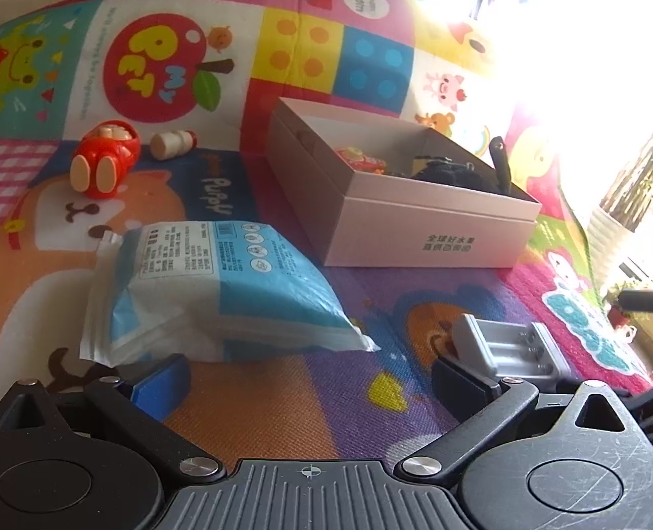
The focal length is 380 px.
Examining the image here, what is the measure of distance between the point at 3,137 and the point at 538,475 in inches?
18.79

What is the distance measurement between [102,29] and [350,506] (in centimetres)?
46.6

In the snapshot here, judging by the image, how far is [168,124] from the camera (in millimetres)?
362

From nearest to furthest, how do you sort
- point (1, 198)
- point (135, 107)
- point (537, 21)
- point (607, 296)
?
1. point (1, 198)
2. point (135, 107)
3. point (607, 296)
4. point (537, 21)

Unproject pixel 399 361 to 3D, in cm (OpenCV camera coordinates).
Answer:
(4.0, 5.2, 19.9)

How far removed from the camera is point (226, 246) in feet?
0.54

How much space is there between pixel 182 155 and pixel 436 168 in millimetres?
241

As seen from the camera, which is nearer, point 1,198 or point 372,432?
point 372,432

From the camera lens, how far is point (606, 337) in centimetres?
27.1

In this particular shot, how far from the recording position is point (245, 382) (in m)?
0.16

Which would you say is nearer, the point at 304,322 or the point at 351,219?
the point at 304,322

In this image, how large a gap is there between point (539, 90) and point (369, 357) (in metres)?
0.59

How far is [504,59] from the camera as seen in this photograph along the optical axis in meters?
0.49

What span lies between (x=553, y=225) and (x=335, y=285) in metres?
0.54

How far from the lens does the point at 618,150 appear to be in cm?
145.9

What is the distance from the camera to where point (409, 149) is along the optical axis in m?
0.43

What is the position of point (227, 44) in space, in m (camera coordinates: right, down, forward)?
(-0.108, -0.246, 0.358)

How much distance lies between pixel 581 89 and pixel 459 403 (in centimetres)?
253.5

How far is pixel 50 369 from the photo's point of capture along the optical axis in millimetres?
131

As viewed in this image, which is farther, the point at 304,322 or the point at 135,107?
the point at 135,107

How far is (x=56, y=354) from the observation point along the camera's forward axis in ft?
0.45

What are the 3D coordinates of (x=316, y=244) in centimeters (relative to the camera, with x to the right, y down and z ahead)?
(-0.7, -1.4, 26.4)

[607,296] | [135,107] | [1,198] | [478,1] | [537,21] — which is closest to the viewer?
[1,198]
